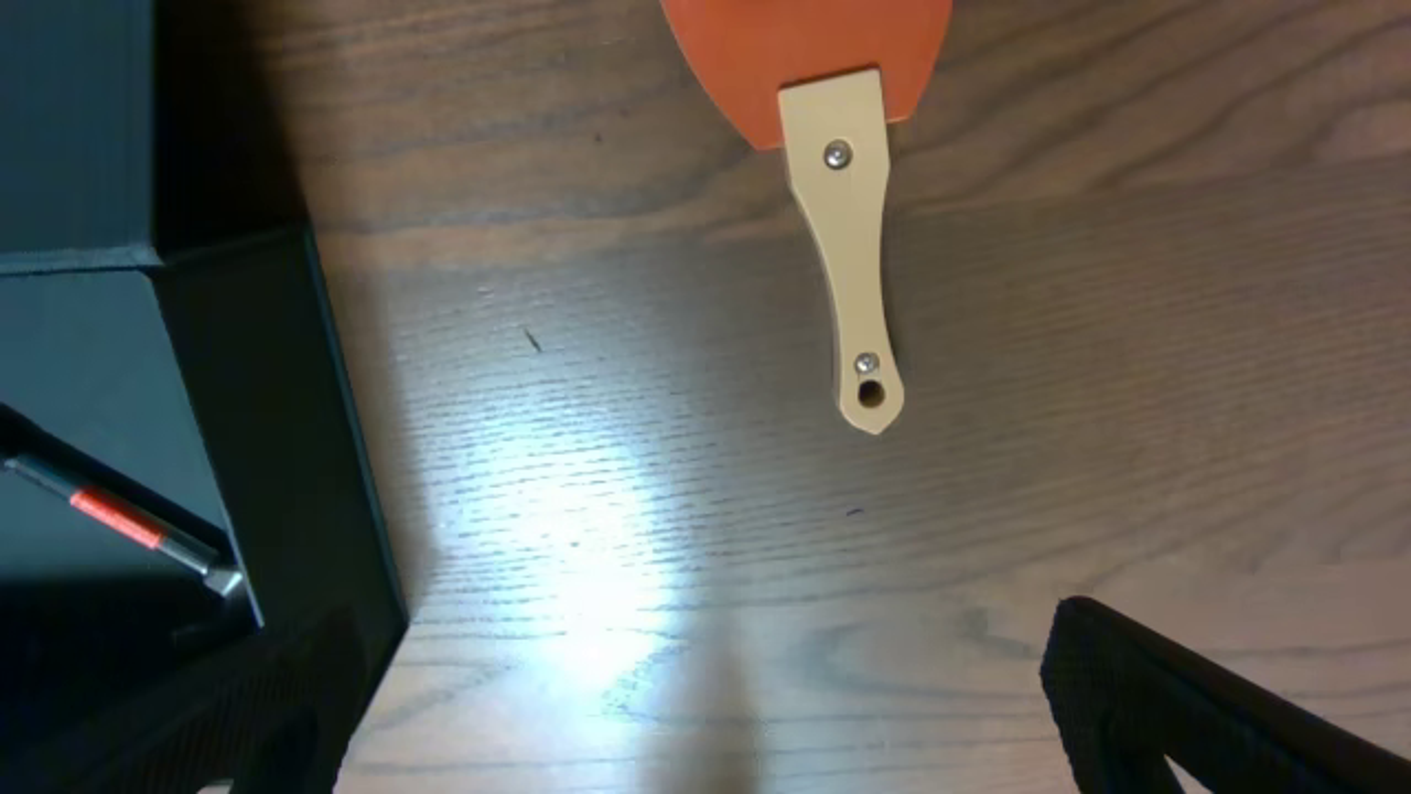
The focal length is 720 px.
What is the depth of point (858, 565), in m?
0.315
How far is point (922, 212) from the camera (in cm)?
26.2
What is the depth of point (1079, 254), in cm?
26.8
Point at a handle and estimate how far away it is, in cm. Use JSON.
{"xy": [830, 109], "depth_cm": 23.2}
